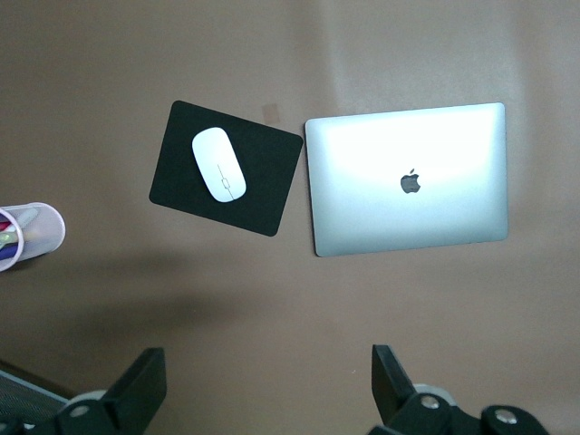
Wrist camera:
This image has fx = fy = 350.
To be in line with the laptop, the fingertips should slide 0.191m right.
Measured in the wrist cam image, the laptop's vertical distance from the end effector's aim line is 0.094m up.
